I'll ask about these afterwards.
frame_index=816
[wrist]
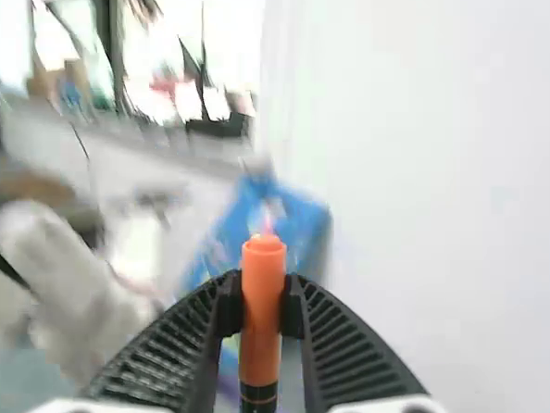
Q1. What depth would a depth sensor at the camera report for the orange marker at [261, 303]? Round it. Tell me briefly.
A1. Around 12 centimetres.

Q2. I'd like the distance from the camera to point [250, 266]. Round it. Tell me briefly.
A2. About 12 centimetres from the camera.

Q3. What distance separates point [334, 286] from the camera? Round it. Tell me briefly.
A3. About 65 centimetres.

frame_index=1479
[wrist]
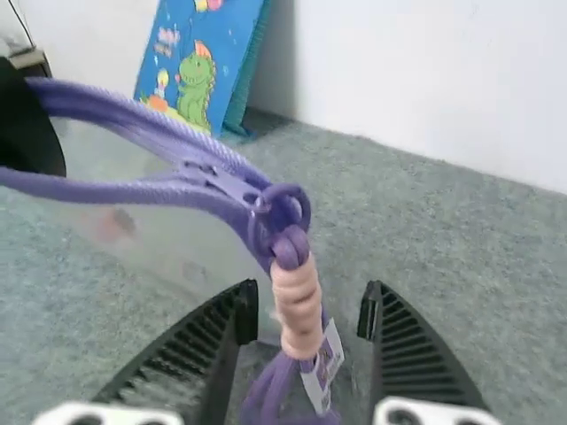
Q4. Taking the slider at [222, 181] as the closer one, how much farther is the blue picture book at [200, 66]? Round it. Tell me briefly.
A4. 39 centimetres more distance.

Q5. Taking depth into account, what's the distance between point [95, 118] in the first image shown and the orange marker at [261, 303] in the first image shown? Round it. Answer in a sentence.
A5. My estimate is 132 centimetres.

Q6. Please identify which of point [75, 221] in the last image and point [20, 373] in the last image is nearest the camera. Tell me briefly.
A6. Looks like point [20, 373] in the last image.

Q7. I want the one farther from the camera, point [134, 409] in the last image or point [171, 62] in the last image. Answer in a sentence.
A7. Point [171, 62] in the last image is the more distant one.

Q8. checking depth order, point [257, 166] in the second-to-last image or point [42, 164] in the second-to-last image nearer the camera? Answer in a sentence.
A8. Point [257, 166] in the second-to-last image is closer to the camera.

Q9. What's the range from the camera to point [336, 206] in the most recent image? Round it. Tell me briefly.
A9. Roughly 41 centimetres from the viewpoint.

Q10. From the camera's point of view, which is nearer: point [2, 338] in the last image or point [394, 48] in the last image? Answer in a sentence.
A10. That's point [2, 338] in the last image.

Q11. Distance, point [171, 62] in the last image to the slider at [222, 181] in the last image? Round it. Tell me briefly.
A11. Somewhere around 49 centimetres.

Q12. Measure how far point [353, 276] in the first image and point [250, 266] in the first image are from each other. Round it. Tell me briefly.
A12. Roughly 52 centimetres.

